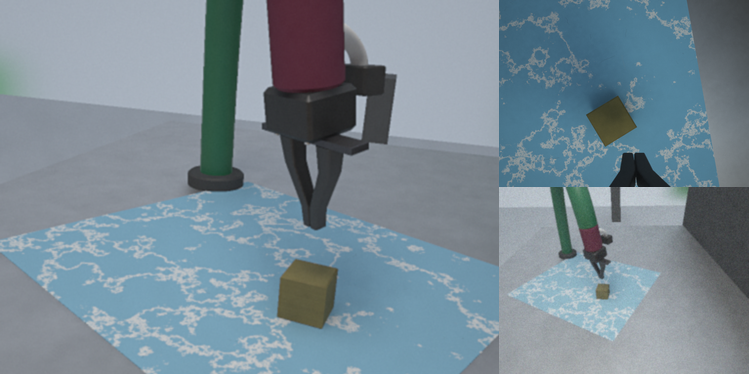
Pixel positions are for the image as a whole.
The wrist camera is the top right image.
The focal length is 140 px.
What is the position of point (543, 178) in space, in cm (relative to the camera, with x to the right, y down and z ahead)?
(-10.9, 11.5, 18.7)

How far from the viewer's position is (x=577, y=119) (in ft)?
0.627

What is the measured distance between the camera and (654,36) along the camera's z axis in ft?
0.652

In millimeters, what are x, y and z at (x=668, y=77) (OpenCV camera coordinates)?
(64, -22, 198)

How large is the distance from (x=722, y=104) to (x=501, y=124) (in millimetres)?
310

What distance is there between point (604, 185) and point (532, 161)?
0.103m

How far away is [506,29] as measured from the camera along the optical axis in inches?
7.51

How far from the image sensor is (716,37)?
20.3 cm

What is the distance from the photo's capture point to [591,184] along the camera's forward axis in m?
0.190

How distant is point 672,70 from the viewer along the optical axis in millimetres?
199

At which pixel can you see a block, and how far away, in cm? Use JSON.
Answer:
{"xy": [611, 120], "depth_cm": 15.2}

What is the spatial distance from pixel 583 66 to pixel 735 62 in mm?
221

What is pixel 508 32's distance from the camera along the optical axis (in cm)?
19.1

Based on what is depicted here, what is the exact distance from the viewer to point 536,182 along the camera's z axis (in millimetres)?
187

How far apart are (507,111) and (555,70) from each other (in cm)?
8.6
